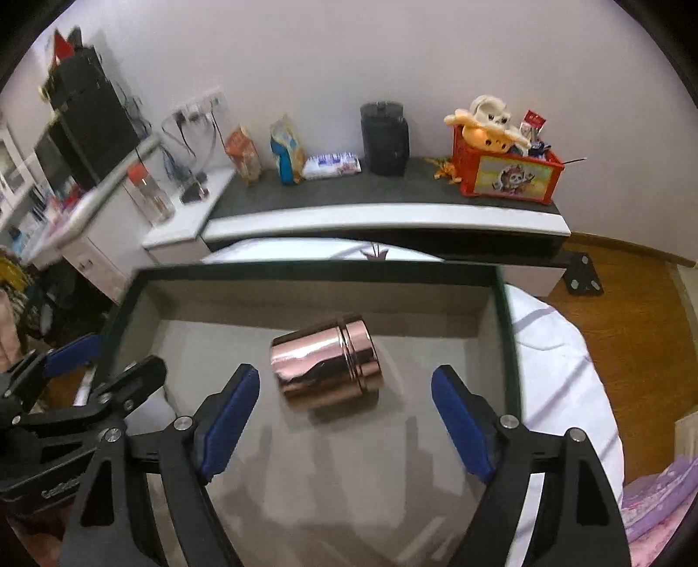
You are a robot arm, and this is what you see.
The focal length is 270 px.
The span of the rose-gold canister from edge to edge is 5.1 cm.
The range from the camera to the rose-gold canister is 12.9 cm.
